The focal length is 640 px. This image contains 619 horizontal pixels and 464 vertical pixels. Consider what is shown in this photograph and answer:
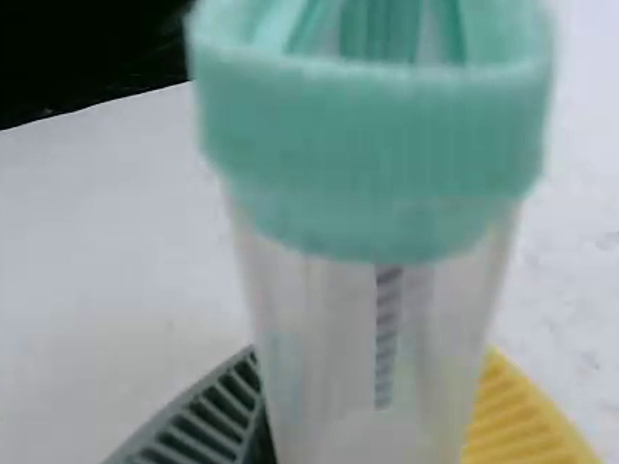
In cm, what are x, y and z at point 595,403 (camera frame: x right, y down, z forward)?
(11.2, 6.7, 24.7)

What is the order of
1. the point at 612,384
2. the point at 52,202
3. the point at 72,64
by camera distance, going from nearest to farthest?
the point at 612,384, the point at 52,202, the point at 72,64

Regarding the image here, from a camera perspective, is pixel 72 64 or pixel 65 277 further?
pixel 72 64

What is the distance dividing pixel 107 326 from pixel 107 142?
15.0cm

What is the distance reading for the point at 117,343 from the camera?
292 mm

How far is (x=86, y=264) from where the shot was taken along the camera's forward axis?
33.1 cm

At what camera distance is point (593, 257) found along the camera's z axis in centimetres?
30.4

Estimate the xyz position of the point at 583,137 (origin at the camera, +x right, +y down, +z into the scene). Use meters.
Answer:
(0.161, -0.056, 0.373)

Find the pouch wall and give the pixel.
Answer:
[376,329]

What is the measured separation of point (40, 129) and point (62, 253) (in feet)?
0.406

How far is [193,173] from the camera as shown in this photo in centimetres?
38.0

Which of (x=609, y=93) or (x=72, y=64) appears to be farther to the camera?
(x=72, y=64)

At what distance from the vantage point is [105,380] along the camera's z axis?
10.93 inches

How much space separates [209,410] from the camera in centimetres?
10.6

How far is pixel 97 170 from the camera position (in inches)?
15.26

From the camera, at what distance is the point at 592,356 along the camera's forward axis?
0.866 feet

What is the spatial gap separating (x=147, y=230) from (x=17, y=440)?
0.401 ft

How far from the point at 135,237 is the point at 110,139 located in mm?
96
